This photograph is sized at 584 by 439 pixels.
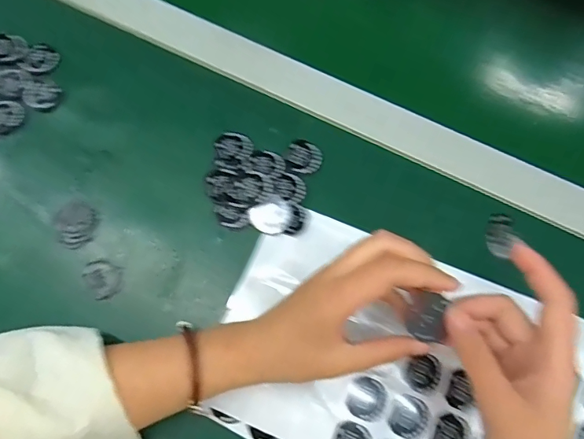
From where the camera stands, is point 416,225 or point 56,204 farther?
point 416,225

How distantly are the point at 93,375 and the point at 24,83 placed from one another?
0.271m

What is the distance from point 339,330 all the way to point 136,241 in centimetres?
19.1

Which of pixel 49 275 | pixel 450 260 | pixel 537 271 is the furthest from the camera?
pixel 450 260

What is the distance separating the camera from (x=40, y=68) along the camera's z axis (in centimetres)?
39.9

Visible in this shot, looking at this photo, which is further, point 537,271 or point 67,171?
point 67,171

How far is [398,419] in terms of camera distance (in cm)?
32.6

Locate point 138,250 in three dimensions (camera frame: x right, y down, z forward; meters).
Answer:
(-0.124, 0.025, 0.356)

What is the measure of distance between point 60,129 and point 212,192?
0.149 m

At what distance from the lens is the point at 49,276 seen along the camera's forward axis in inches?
13.52

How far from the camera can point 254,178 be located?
14.30 inches

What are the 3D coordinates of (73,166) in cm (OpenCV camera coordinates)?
(-18.7, -4.5, 37.6)

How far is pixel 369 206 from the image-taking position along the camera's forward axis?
0.483 m

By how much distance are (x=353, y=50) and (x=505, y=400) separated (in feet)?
2.328

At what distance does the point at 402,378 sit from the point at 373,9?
669 mm

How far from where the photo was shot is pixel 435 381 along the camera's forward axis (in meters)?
0.332

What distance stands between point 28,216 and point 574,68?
1.796 metres

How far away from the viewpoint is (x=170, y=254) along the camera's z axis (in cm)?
35.4

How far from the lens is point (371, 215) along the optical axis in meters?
0.483

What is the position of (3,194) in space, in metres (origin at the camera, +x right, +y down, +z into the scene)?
(-0.243, -0.021, 0.370)

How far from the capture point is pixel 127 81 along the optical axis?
0.412 metres

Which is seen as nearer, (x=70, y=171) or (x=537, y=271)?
(x=537, y=271)

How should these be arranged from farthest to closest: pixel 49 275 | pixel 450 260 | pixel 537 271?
pixel 450 260
pixel 49 275
pixel 537 271
